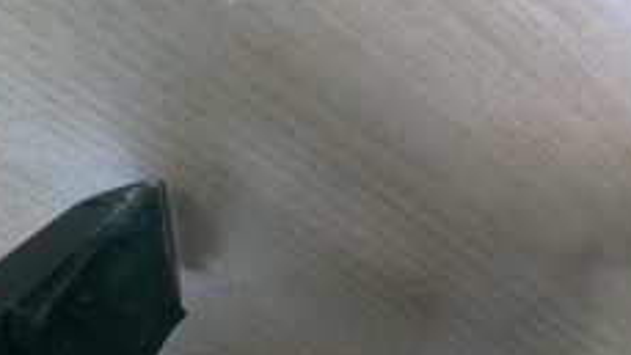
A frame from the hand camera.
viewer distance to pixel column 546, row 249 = 10.0 centimetres
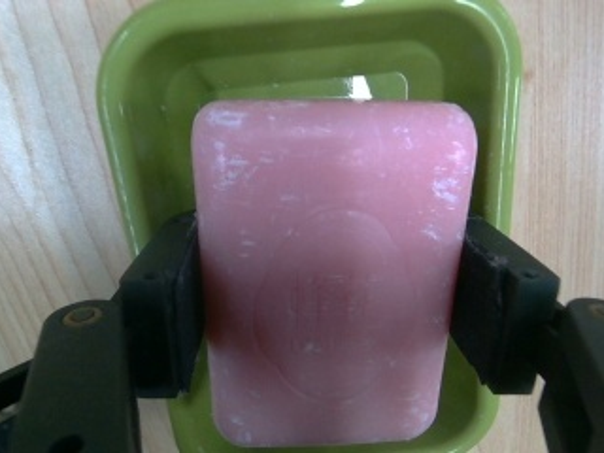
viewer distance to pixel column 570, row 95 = 12.9 centimetres
